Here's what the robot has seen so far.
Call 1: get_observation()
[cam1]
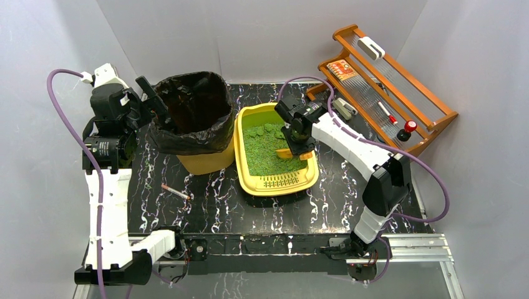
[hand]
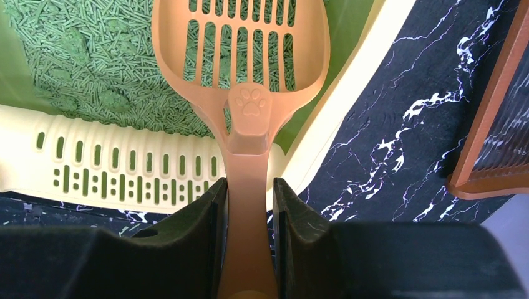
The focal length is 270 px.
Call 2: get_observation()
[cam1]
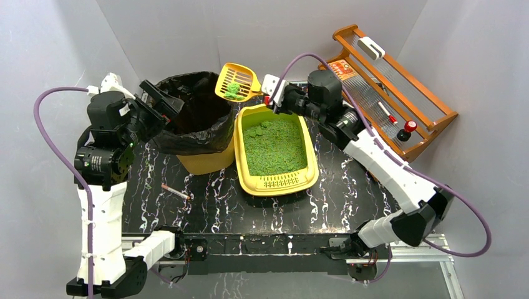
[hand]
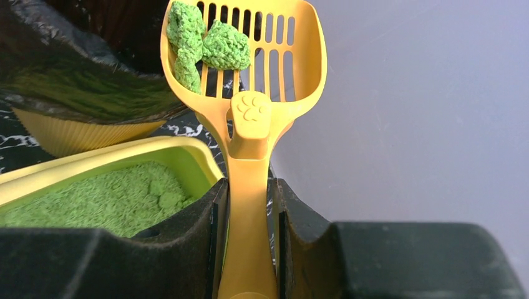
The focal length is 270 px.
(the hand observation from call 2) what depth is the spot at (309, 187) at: 65.8 centimetres.
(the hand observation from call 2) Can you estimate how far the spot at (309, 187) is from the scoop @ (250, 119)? It's about 55.7 centimetres.
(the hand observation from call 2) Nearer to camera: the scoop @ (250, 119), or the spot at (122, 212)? The nearer one is the scoop @ (250, 119).
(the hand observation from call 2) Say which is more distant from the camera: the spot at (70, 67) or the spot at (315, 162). It would be the spot at (315, 162).
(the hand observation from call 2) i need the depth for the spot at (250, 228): 12.0 centimetres or so.
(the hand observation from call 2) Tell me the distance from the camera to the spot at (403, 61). Around 48.9 centimetres.
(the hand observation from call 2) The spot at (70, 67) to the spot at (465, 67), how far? 53.0 centimetres
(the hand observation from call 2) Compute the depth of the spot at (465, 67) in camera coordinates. I'd estimate 43.4 centimetres.
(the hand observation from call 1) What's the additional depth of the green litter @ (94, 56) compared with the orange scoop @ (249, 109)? By about 10.0 centimetres.
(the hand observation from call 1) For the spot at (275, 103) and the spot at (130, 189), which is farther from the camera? The spot at (130, 189) is the more distant one.
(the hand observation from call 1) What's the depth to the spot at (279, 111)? I'd say 14.4 centimetres.
